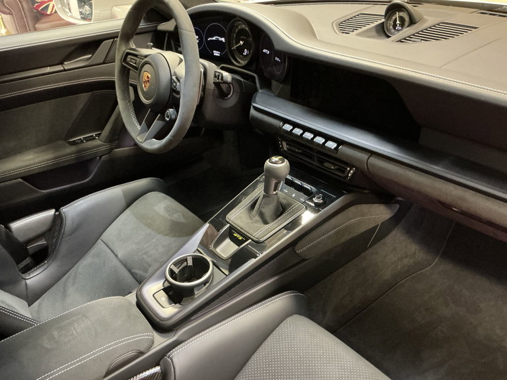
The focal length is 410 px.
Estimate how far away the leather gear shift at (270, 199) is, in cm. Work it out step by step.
Opposite edges: (288, 161), (238, 231)
Actual size ~ 16.7 cm
Size in pixels = sqrt((288 - 238)**2 + (231 - 161)**2) = 86 px
Depth = focal length * actual size / size in pixels = 410 * 16.7 / 86 = 79.6 cm
